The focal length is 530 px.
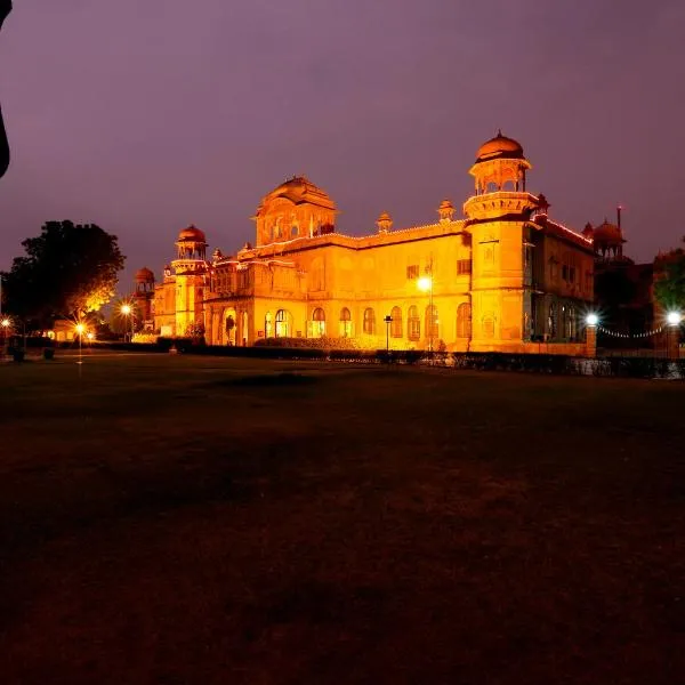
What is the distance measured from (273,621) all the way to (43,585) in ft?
5.43

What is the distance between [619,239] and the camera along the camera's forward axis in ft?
227

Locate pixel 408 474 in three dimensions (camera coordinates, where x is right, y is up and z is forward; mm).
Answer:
(792, -1591, 6371)

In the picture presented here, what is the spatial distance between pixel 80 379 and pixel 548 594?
19.5 metres

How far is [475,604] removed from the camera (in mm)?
3281

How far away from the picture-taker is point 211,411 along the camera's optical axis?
1138 centimetres

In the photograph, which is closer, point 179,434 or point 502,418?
point 179,434

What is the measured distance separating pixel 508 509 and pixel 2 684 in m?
4.14

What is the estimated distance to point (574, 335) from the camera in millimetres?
49219

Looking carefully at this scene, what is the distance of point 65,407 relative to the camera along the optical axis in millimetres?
12195

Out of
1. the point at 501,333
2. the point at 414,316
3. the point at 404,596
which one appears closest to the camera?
the point at 404,596

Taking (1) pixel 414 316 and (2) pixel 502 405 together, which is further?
(1) pixel 414 316

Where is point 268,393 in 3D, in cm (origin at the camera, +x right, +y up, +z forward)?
(-210, -145, 1509)

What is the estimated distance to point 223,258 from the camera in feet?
196

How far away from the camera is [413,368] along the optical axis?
89.7 ft

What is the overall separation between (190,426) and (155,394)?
18.6ft

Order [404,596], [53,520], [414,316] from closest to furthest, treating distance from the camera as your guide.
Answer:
[404,596] → [53,520] → [414,316]

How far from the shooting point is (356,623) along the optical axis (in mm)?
3072

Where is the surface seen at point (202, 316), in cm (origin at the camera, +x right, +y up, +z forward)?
(-1672, 307, 6316)

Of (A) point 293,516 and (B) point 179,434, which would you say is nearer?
(A) point 293,516

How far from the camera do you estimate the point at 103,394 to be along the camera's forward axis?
577 inches

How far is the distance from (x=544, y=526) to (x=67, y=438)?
286 inches

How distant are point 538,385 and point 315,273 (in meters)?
34.3
